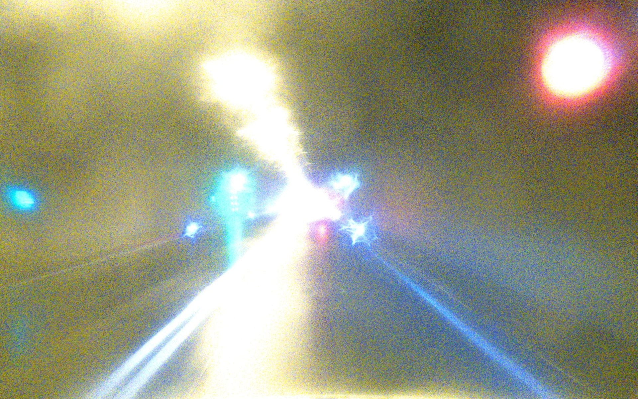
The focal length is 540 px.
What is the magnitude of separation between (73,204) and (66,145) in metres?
1.67

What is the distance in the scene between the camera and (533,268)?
8.57 m

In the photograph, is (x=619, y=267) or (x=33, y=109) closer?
(x=619, y=267)

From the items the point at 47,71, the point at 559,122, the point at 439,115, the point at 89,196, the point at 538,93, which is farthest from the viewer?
the point at 89,196

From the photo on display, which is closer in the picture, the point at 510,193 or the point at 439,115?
the point at 510,193

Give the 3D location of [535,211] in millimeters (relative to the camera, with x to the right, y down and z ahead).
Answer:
(3494, 242, 8879)

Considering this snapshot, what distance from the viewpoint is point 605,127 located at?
21.9 ft

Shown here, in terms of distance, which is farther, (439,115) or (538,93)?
(439,115)

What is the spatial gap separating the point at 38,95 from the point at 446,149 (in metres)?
10.3

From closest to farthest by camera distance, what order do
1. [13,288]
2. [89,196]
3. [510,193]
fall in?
[13,288] → [510,193] → [89,196]

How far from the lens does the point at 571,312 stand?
6.71 m

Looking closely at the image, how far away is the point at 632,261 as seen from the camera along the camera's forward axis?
5.99 metres

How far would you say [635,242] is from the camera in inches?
239

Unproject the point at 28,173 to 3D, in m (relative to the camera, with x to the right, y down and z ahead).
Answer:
(-7.22, -0.53, 13.08)

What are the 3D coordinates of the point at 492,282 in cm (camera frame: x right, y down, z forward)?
(299, 145, 950)

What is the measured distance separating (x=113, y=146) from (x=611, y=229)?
1581 centimetres

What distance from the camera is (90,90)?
15.1 metres

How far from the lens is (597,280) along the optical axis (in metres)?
6.61

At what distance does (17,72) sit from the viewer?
11531mm

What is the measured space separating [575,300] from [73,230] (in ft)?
43.0

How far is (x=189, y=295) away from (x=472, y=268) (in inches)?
226

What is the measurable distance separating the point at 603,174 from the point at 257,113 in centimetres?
1715

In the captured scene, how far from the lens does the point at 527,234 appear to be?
29.3ft
